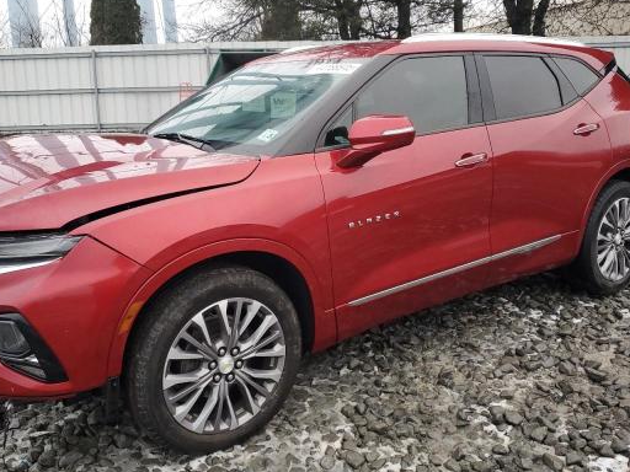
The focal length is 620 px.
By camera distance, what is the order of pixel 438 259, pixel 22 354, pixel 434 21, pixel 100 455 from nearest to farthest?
1. pixel 22 354
2. pixel 100 455
3. pixel 438 259
4. pixel 434 21

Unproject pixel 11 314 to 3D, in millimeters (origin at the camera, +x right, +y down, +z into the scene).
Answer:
(-1024, 264, 2068)

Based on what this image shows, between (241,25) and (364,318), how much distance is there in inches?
666

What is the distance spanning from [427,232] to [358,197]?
1.59 feet

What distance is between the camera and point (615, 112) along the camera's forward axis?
3.95m

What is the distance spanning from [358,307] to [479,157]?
104 centimetres

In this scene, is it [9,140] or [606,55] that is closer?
[9,140]

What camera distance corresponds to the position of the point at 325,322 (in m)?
2.77

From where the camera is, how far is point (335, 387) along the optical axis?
10.1 feet

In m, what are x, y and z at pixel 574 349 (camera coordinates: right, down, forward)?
(1.42, 0.62, 3.48)

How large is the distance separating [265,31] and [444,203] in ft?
53.3

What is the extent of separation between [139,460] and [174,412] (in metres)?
0.32

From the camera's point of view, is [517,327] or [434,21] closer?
[517,327]

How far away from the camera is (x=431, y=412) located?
287 cm

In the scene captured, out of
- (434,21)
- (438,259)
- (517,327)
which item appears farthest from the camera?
(434,21)

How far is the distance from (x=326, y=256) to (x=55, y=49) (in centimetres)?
1487

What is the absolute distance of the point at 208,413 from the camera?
2.47 m

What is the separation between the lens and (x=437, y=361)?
334cm

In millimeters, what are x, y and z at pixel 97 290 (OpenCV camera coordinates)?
(-746, 188, 2110)

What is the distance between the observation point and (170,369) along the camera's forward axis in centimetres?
236

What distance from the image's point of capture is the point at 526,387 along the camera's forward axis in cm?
308

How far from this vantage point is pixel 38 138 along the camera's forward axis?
10.2ft
